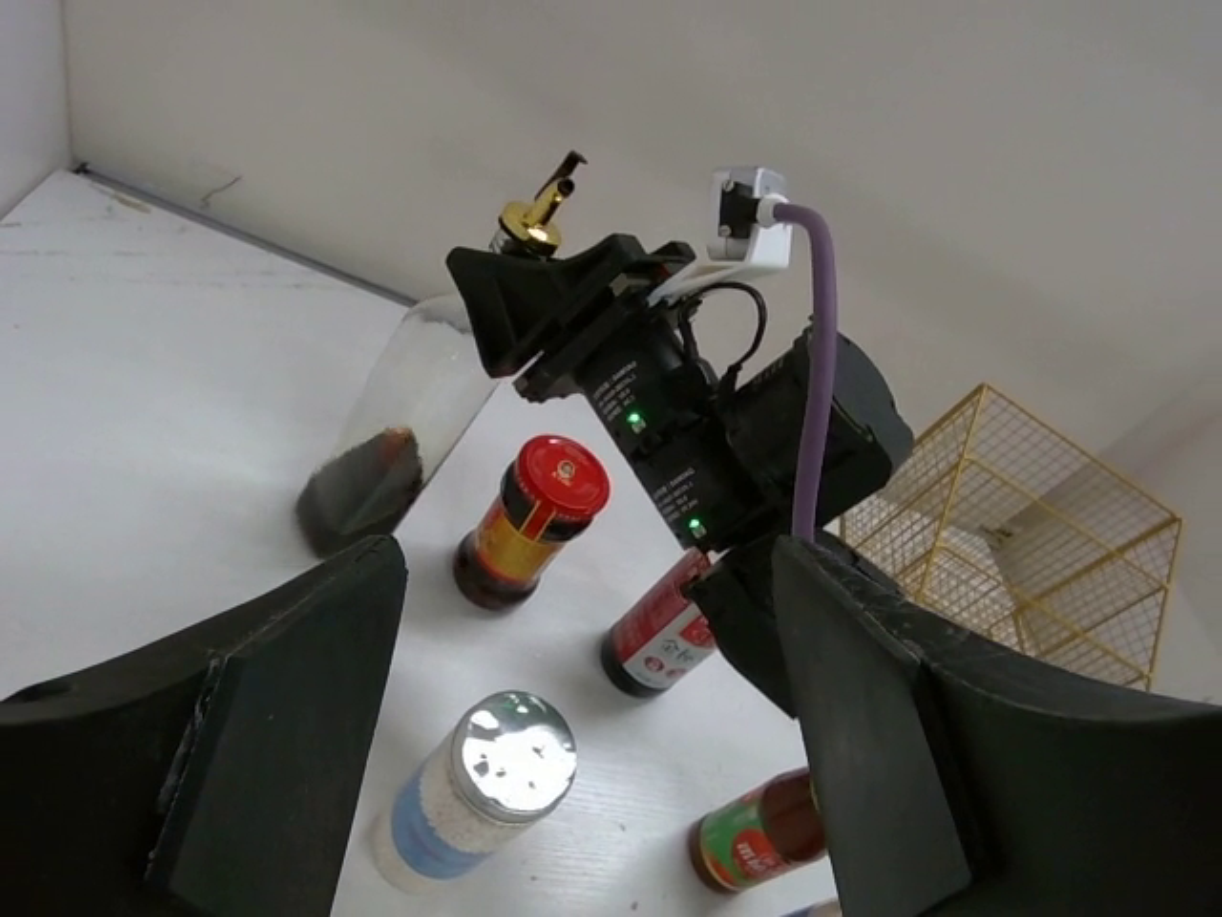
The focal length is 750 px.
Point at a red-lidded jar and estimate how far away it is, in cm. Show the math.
Location: (535, 512)
Edges: (496, 498), (560, 550)
Size in the image = √((560 − 496)² + (550 − 498)²) = 82 px
Actual size ≈ 5.4 cm
Distance from the camera = focal length × actual size / size in the image = 750 × 5.4 / 82 = 49.4 cm
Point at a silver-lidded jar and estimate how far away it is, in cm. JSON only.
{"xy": [478, 772], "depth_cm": 32.3}
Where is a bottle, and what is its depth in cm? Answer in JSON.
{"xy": [409, 409], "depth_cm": 44.4}
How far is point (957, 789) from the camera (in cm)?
7.4
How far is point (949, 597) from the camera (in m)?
0.883
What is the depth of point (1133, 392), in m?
0.891
